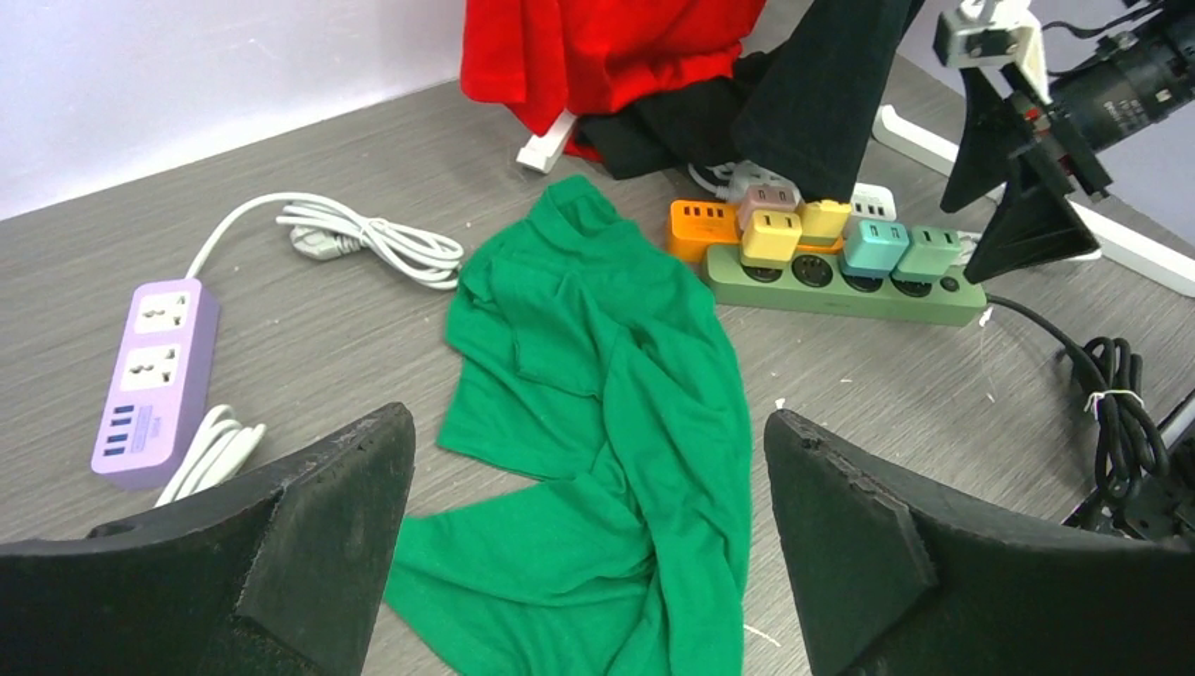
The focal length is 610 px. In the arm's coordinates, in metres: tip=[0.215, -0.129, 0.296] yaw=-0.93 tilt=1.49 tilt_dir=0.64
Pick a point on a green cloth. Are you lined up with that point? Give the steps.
Green cloth: at (570, 578)
Where the gripper would land if lowered vertically: (561, 629)
Offset right in the picture ≈ 0.004 m
Offset up in the picture ≈ 0.031 m
Picture right, in the arm's axes = (cos(yaw), sin(yaw)) = (cos(-0.93), sin(-0.93)) = (0.598, -0.802)
Picture up, in the arm's axes = (-sin(yaw), cos(yaw)) = (0.802, 0.598)
Move = offset right × picture right + offset up × picture up = 0.004 × (0.598, -0.802) + 0.031 × (0.802, 0.598) = (0.027, 0.015) m
Target = tip + move = (0.215, -0.129) + (0.027, 0.015) = (0.242, -0.114) m
Distance to move = √(0.027² + 0.015²) = 0.031 m
Lined up (within 0.02 m)? 0.031 ≥ 0.02, so no
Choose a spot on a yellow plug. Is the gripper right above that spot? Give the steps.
Yellow plug: at (774, 228)
Where the gripper would land if lowered vertically: (561, 629)
Offset right in the picture ≈ 0.158 m
Offset up in the picture ≈ 0.286 m
Picture right, in the arm's axes = (cos(yaw), sin(yaw)) = (cos(-0.93), sin(-0.93)) = (0.598, -0.802)
Picture up, in the arm's axes = (-sin(yaw), cos(yaw)) = (0.802, 0.598)
Move = offset right × picture right + offset up × picture up = 0.158 × (0.598, -0.802) + 0.286 × (0.802, 0.598) = (0.324, 0.044) m
Target = tip + move = (0.215, -0.129) + (0.324, 0.044) = (0.539, -0.085) m
Distance to move = √(0.324² + 0.044²) = 0.327 m
Lined up (within 0.02 m)? 0.327 ≥ 0.02, so no
